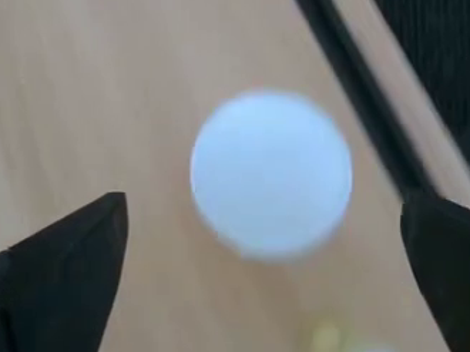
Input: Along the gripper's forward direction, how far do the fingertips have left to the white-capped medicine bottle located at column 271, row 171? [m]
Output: For the fingertips to be even with the white-capped medicine bottle located at column 271, row 171, the arm must advance 0.016 m.
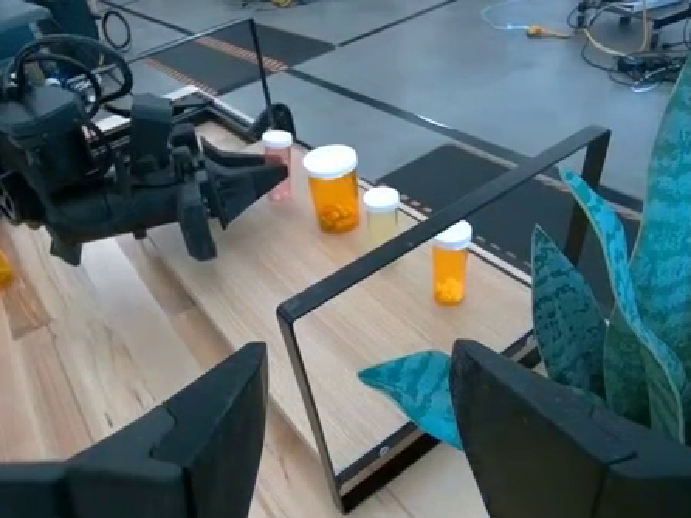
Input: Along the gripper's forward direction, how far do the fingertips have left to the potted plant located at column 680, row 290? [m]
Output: For the fingertips to be even with the potted plant located at column 680, row 290, the arm must advance 0.087 m.
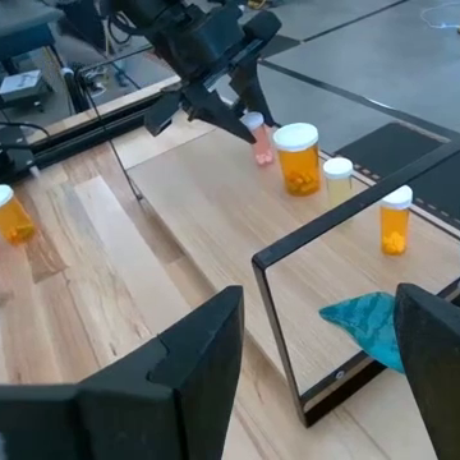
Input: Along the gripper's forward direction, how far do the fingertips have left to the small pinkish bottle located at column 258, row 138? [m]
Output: For the fingertips to be even with the small pinkish bottle located at column 258, row 138, the arm must advance 0.403 m.
